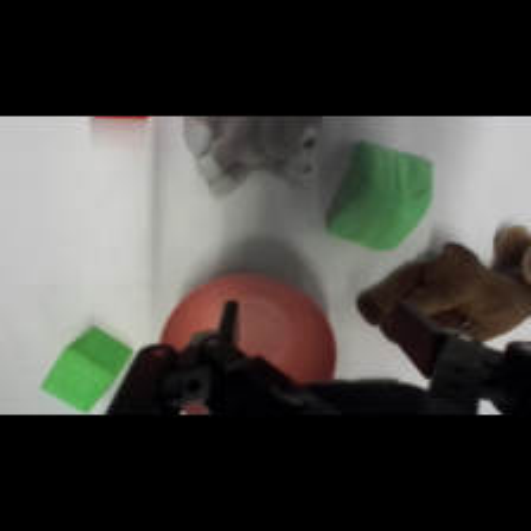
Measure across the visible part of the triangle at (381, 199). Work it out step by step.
Real size ≈ 9.2 cm
Endpoints: (365, 244), (398, 153)
Apparent size = √((398 − 365)² + (244 − 153)²) = 97 px
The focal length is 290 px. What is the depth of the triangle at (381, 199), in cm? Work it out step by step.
Distance from the camera = focal length × real size ÷ apparent size = 290 × 9.2 ÷ 97 = 27.5 cm
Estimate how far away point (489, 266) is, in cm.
32.2
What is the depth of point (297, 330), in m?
0.326
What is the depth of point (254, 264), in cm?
32.4
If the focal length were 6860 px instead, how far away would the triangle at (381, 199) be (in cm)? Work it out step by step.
Distance from the camera = focal length × real size ÷ apparent size = 6860 × 9.2 ÷ 97 = 650.6 cm
